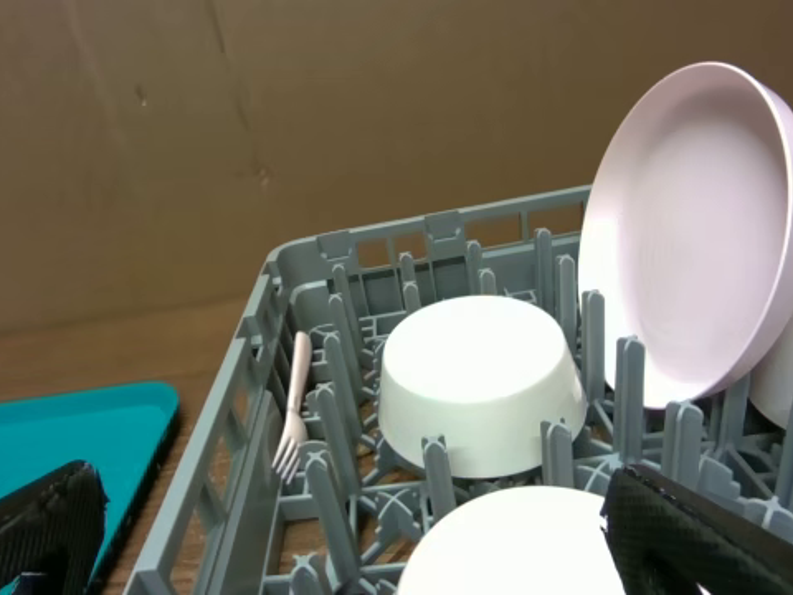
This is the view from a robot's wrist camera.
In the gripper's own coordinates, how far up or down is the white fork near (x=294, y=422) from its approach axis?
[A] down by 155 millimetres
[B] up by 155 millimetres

[A]

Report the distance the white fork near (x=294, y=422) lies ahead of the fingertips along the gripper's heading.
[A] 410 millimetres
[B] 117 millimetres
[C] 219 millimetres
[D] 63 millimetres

[C]

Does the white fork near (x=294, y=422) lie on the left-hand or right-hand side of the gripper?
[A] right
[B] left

[B]

